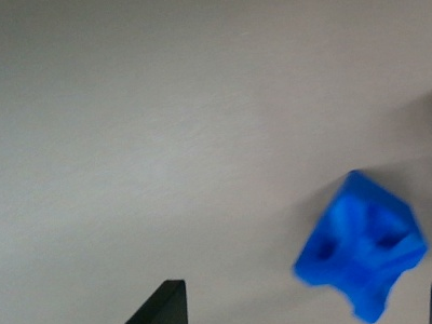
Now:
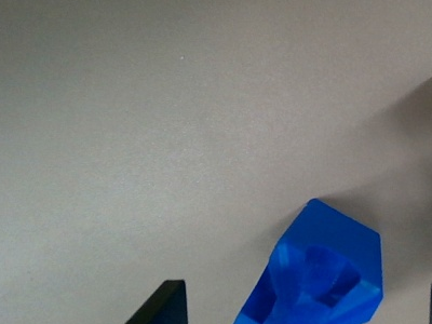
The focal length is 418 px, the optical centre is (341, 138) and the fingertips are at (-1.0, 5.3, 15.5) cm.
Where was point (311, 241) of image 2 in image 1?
[365, 198]
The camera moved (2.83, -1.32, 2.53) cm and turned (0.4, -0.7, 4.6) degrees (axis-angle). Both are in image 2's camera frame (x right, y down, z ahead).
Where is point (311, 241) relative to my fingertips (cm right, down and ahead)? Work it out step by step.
Same point in image 1: (365, 198)
Lens distortion: small
Corrected for the turn = (365, 198) rotated by (-0.4, 0.7, -4.6) degrees = (375, 199)
Parallax in x = 375 − 311 = 64 px
Pixels from centre = 375 − 341 = 34 px
Depth = (focal length × move right − pixels from centre × move ahead) ÷ parallax = (418 × 2.83 − 34 × 2.53) ÷ 64 = (1182.94 − 86.02) ÷ 64 = 1096.92 ÷ 64 = 17.1 cm
Right of the camera = (x − centre x) × depth ÷ focal length = (311 − 341) × 17.1 ÷ 418 = -1.2 cm
Down from the camera = (y − centre y) × depth ÷ focal length = (241 − 138) × 17.1 ÷ 418 = 4.2 cm
From the fingertips = (right, down, depth) − fingertips = (-1.2, 4.2, 17.1) − (-1.0, 5.3, 15.5) = (-0.2, -1.1, 1.6) cm
Between the fingers? no
